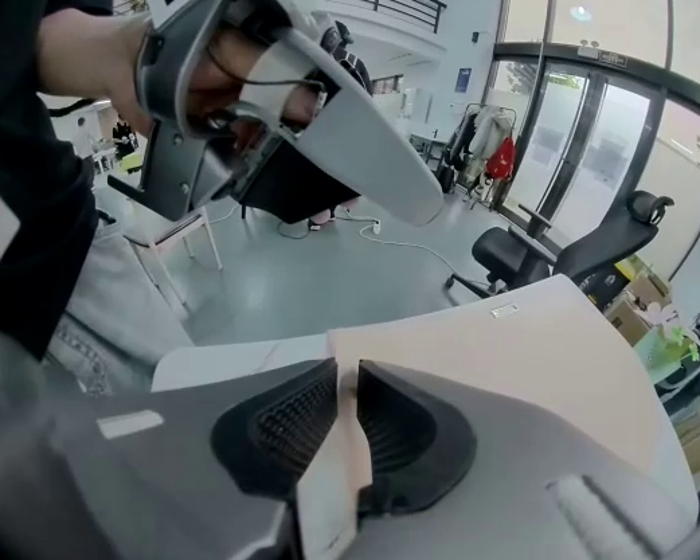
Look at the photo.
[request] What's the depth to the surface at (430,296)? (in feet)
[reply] Approx. 4.2 ft.
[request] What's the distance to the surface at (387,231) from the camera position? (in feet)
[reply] Approx. 5.8 ft.
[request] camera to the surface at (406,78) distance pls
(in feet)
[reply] Approx. 10.4 ft.
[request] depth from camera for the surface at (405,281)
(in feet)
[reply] Approx. 4.4 ft.
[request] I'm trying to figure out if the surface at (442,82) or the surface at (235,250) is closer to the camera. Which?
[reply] The surface at (235,250).
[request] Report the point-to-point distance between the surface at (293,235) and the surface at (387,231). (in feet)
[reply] Approx. 2.7 ft.
